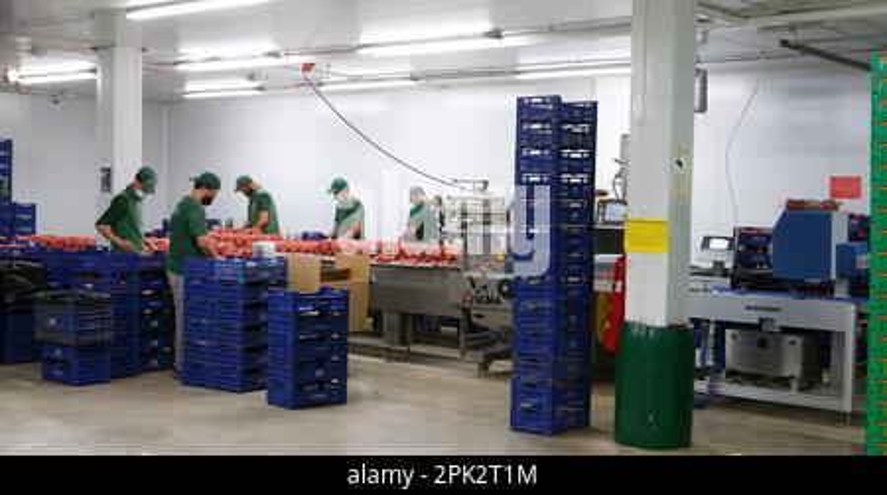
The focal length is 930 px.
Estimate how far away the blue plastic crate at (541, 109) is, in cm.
645.7
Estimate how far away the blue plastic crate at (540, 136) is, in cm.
646.1
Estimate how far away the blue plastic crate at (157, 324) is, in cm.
847.7
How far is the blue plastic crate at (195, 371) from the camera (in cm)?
782.8
